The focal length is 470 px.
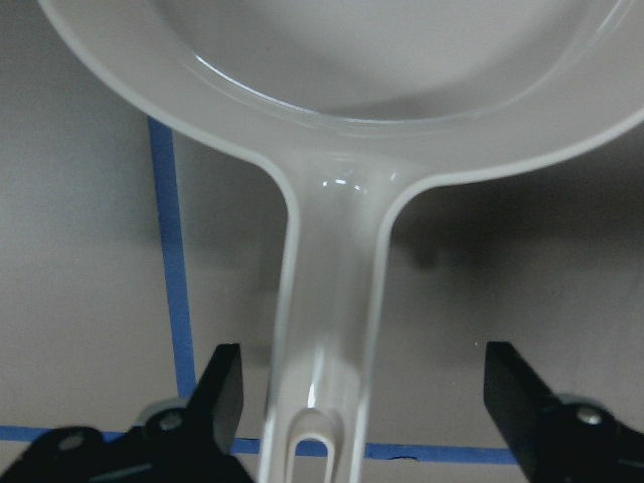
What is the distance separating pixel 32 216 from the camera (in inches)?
8.22

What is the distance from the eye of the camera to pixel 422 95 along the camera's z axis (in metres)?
0.19

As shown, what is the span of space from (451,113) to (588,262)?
0.09 meters

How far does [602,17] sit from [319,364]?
0.16m

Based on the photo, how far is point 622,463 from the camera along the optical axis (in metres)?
0.09

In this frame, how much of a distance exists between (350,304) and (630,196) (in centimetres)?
13.6

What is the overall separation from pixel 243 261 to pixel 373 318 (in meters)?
0.09

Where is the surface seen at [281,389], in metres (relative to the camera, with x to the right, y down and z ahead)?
(-0.015, 0.046, 0.144)

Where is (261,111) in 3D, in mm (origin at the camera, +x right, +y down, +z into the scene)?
(-26, -48, 176)

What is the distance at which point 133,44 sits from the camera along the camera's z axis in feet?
0.52

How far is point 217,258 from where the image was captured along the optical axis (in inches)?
8.32

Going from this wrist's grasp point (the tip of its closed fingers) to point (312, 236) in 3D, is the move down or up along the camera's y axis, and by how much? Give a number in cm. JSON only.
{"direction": "up", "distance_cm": 4.0}

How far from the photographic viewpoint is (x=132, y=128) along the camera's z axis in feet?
0.64

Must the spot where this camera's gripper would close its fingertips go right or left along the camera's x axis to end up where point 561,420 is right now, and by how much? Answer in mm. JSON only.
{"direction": "right", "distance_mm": 39}

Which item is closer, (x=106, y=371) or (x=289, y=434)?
(x=289, y=434)

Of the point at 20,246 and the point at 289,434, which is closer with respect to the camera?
the point at 289,434

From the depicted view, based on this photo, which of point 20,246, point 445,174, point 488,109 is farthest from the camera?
point 20,246

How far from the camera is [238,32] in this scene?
183 mm

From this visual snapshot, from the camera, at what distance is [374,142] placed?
163 mm

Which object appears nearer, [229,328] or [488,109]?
[488,109]

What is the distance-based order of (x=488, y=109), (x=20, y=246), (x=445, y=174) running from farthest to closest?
(x=20, y=246)
(x=488, y=109)
(x=445, y=174)

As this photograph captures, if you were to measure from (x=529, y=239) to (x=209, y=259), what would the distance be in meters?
0.14

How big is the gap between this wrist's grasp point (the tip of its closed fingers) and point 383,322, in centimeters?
5.9

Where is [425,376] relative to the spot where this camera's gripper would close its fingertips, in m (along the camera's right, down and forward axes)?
(0.034, 0.027, 0.066)

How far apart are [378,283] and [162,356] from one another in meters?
0.13

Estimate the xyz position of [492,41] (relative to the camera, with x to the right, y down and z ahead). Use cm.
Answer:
(6.2, -7.6, 18.1)

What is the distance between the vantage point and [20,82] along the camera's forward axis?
0.629 feet
